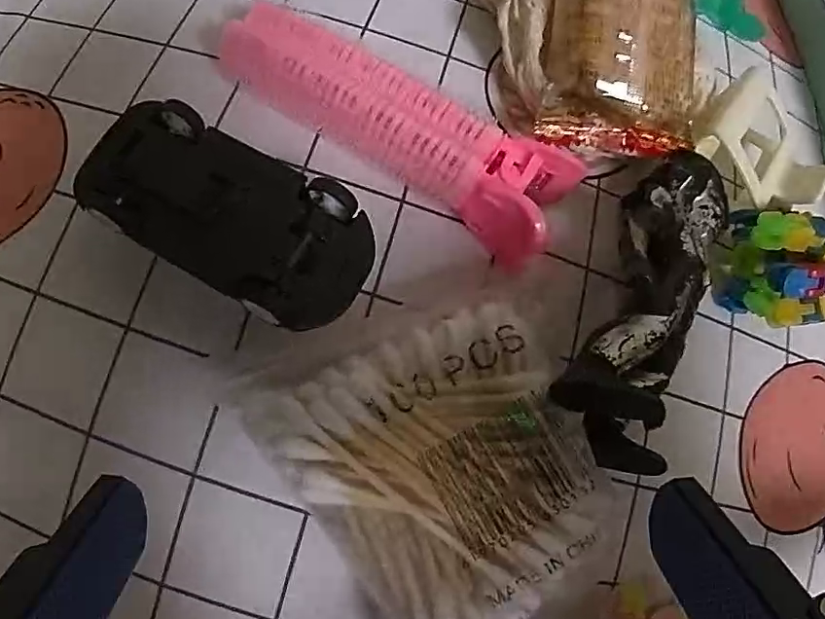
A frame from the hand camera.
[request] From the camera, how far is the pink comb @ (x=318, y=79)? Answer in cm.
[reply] approx. 14.6 cm
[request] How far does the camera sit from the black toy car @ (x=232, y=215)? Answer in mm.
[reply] approx. 129 mm
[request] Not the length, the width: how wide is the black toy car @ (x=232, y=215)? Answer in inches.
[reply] approx. 1.3 in
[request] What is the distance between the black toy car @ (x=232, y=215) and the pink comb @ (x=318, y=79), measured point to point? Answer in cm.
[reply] approx. 4.5 cm
